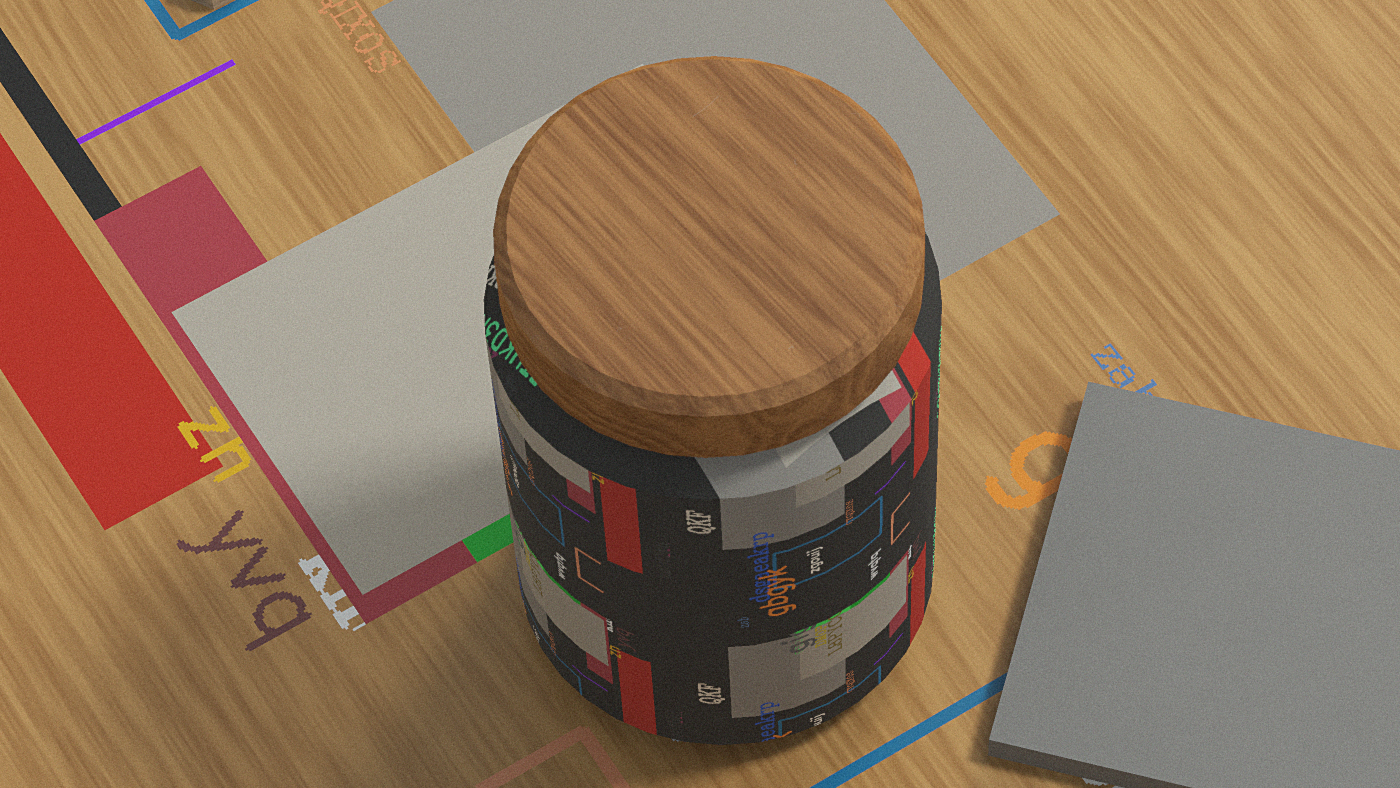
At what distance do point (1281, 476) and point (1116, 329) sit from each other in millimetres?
40

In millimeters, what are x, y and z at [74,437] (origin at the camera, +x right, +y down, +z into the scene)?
(-102, 7, 715)

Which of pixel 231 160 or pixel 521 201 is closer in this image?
pixel 521 201

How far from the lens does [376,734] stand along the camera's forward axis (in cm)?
68.5

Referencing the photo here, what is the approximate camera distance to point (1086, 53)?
74.9 centimetres

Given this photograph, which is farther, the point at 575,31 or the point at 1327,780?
the point at 575,31

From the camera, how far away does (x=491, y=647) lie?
0.69 meters

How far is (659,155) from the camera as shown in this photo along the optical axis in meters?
0.62

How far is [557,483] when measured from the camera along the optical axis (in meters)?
0.62

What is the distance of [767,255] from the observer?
0.61 m

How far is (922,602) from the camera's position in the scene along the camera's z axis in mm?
680

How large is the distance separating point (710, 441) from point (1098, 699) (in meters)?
0.10

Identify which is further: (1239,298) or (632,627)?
(1239,298)

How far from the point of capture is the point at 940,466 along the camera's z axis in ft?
2.32

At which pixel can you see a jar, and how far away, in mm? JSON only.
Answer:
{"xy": [717, 397], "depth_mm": 597}

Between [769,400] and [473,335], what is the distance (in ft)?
0.44

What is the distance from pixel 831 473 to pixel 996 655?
0.09m

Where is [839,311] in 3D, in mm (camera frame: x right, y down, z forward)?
(19, -11, 603)
